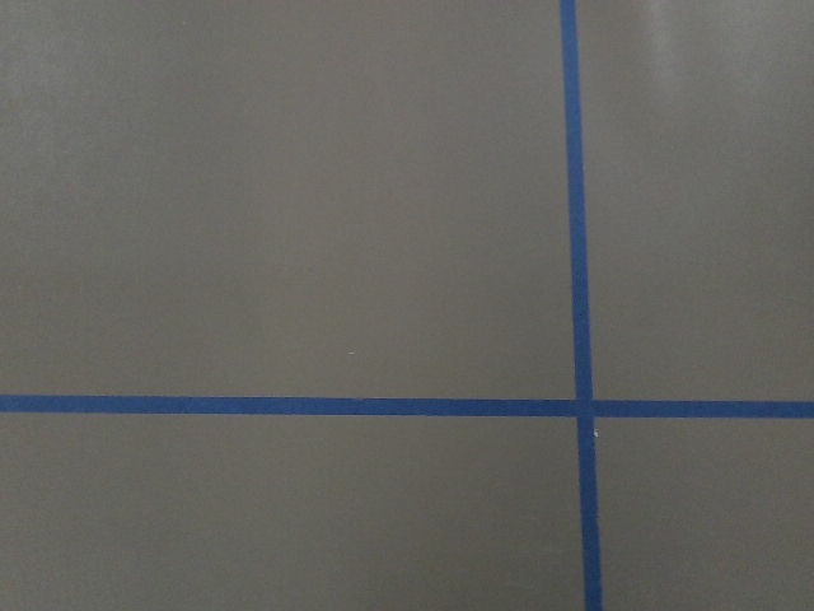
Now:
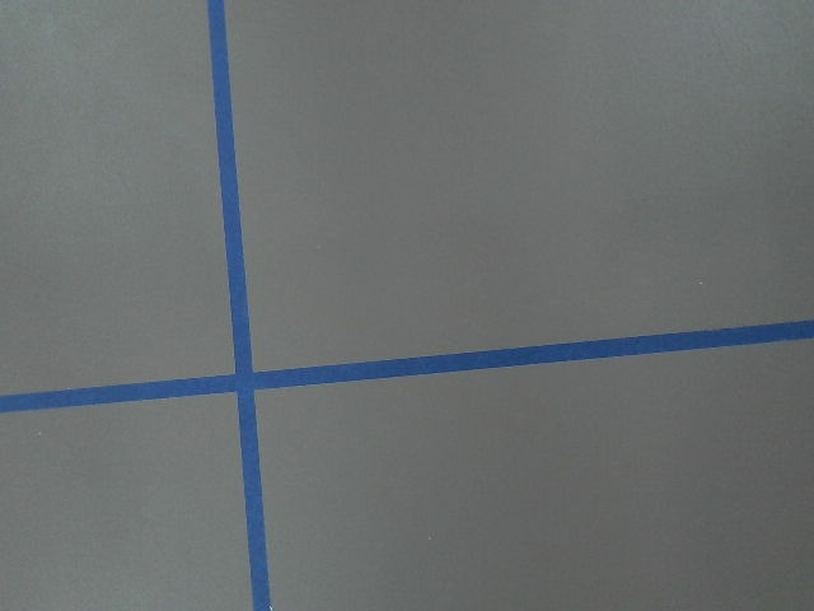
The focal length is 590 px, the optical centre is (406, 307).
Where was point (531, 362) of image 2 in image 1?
[182, 411]
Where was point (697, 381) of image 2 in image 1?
[336, 445]
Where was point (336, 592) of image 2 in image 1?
out of view
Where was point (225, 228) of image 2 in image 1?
out of view
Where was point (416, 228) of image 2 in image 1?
[94, 272]
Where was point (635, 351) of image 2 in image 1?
[282, 411]
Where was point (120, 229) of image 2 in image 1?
out of view
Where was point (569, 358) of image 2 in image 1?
[219, 411]
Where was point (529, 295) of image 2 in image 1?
[191, 347]
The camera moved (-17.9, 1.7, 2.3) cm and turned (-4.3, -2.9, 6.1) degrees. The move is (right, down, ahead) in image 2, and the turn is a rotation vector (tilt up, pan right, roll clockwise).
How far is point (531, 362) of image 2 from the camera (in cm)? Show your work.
In image 1: (182, 411)
Lens distortion: small
With the camera's turn undone = (182, 411) rotated by (4.3, 2.9, -6.1) degrees = (227, 385)
Shift in x = 227 − 531 = -304 px
Pixels from centre = 227 − 406 = -179 px
Depth = (focal length × move right − pixels from centre × move ahead) ÷ shift = (590 × (-17.9) − (-179) × 2.3) ÷ (-304) = (-10561 − (-411.7)) ÷ (-304) = -10149.3 ÷ (-304) = 33.4 cm
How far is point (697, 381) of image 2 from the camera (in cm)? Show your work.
In image 1: (336, 445)
Lens distortion: small
With the camera's turn undone = (336, 445) rotated by (4.3, 2.9, -6.1) degrees = (379, 404)
Shift in x = 379 − 697 = -318 px
Pixels from centre = 379 − 406 = -27 px
Depth = (focal length × move right − pixels from centre × move ahead) ÷ shift = (590 × (-17.9) − (-27) × 2.3) ÷ (-318) = (-10561 − (-62.1)) ÷ (-318) = -10498.9 ÷ (-318) = 33.0 cm
